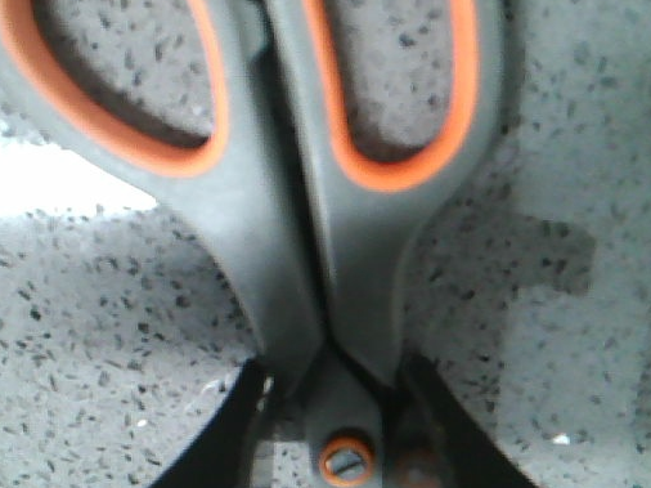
<question>depth of the spot at (x=463, y=173)
Use a full sentence.</question>
<answer>From where the picture was taken, the spot at (x=463, y=173) is about 4.1 inches away.</answer>
<question>How much distance separates the camera from the spot at (x=124, y=140)? Use a full sentence.</question>
<answer>Looking through the camera, the spot at (x=124, y=140) is about 3.9 inches away.</answer>
<question>From where the camera stands, is the spot at (x=46, y=121) or the spot at (x=44, y=407) closer? Use a full sentence.</question>
<answer>Out of the spot at (x=46, y=121) and the spot at (x=44, y=407), closest to the camera is the spot at (x=46, y=121).</answer>
<question>Tell me whether the spot at (x=88, y=371) is closer to the camera than the spot at (x=89, y=150).</question>
<answer>no</answer>
<question>From the viewpoint of this shot, is the spot at (x=157, y=450) under 8.4 inches away?</question>
<answer>yes</answer>
<question>How far apart, point to point, are the spot at (x=44, y=407) and the spot at (x=46, y=121)? Use a full sentence.</question>
<answer>From the spot at (x=44, y=407) to the spot at (x=46, y=121) it is 2.4 inches.</answer>
